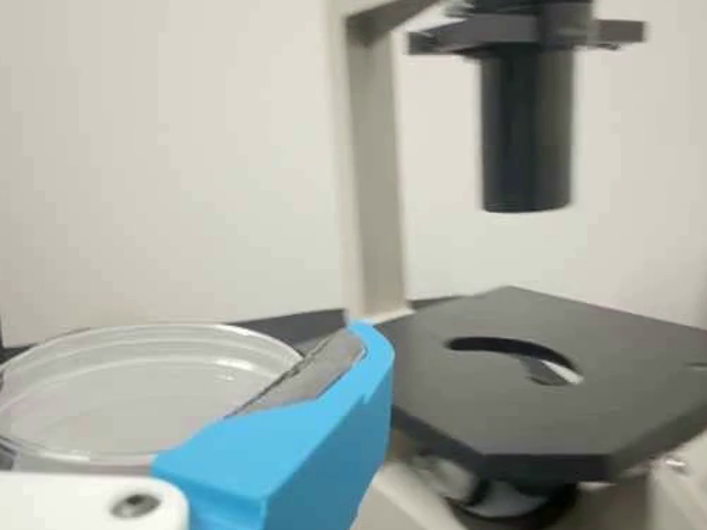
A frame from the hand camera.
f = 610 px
Input: Depth estimate for the surface at (177, 33), please. Use centimeters. A rough figure will do.
Output: 72 cm
Input: Which lies at a shorter distance from the camera: the surface at (689, 430) or the surface at (690, 505)?
Output: the surface at (690, 505)
Input: Say how far the surface at (26, 329) is from the surface at (510, 522). Use centimeters. A rough figure will do.
Output: 74 cm
Input: I'd like the distance from the camera to the surface at (617, 527). Use centimeters. A rough figure will do.
Output: 24 cm
Input: Distance of the surface at (26, 329) from the lens, in centimeters? A rough figure will do.
Output: 82 cm
Input: For the log: distance between the surface at (110, 265) and the surface at (689, 430), in centimeters? A rough figure will do.
Output: 72 cm
